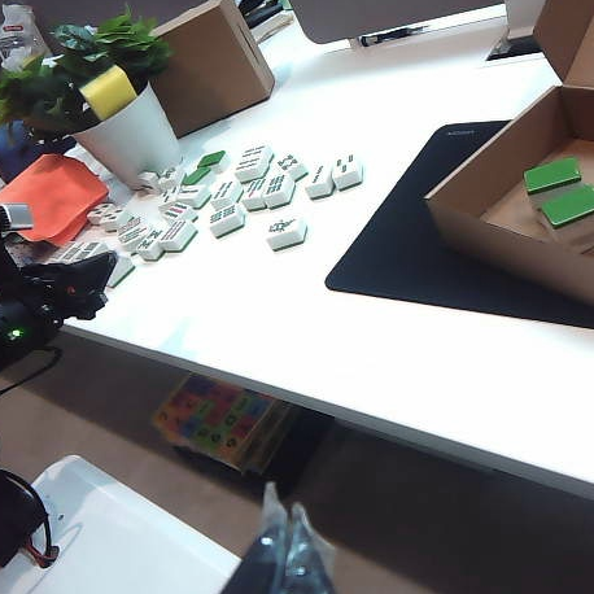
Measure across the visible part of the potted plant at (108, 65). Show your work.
Real size ≈ 23.2 cm
Endpoints: (79, 140), (129, 14)
Size in the image = √((129 − 79)² + (140 − 14)²) = 136 px
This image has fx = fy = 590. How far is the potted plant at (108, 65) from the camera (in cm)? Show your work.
Distance = focal length × real size ÷ size in the image = 590 × 23.2 ÷ 136 = 100.6 cm
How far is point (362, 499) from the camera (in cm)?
135.5
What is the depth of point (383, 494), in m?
1.343
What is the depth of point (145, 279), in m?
0.798
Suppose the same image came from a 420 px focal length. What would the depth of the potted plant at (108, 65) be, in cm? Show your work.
Distance = focal length × real size ÷ size in the image = 420 × 23.2 ÷ 136 = 71.6 cm
